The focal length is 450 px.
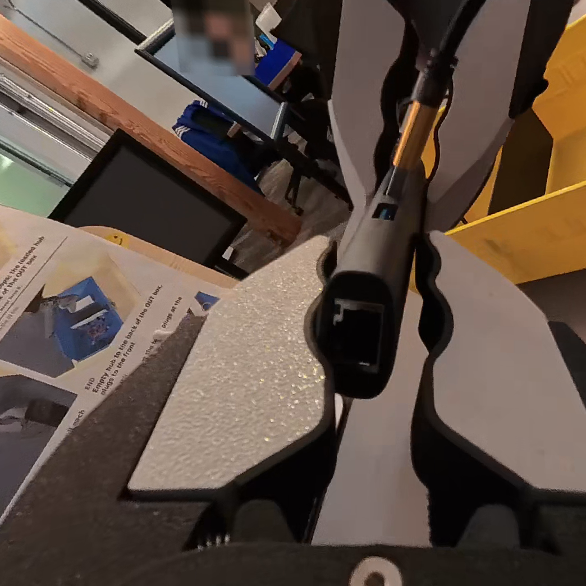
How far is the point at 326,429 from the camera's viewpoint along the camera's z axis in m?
0.07

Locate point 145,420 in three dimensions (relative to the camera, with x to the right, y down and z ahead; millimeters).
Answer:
(-22, 20, 79)

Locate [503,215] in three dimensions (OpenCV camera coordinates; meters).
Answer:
(0.156, -0.058, 0.308)

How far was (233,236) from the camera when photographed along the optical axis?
1087 millimetres

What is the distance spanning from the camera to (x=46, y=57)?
2.83m

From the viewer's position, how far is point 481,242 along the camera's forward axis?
1.149 ft

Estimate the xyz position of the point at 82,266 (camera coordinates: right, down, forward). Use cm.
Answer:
(-20.0, -2.8, 49.6)

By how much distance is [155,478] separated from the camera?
0.230 ft

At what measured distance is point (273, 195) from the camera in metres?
4.76

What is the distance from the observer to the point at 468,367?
0.08 meters

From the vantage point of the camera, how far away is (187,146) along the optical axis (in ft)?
10.29

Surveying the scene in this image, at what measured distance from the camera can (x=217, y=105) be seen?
95.1cm
